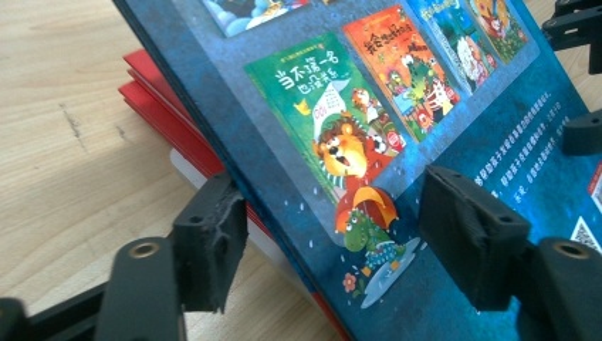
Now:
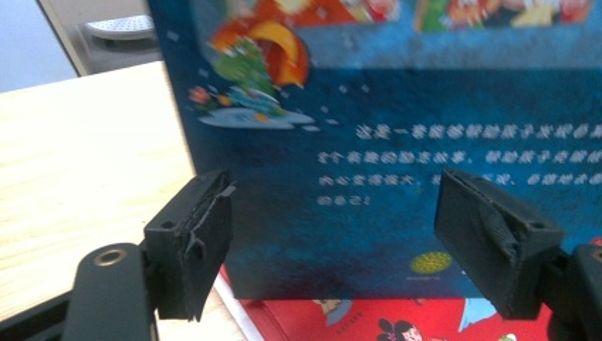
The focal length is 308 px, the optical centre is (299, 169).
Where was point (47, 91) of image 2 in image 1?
out of view
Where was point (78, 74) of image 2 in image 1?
out of view
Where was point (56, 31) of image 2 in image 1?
out of view
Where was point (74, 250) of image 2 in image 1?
out of view
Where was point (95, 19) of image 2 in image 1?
out of view
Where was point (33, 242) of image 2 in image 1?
out of view
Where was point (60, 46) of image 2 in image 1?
out of view
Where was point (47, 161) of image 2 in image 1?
out of view
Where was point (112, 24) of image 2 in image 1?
out of view
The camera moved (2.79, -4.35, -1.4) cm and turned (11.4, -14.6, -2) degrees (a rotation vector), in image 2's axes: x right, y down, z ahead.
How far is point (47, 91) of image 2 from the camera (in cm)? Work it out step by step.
Match in image 1: out of view, so can't triangulate
Depth ~ 35.9 cm
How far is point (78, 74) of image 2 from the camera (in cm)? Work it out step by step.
Match in image 1: out of view, so can't triangulate
Depth ~ 125.8 cm
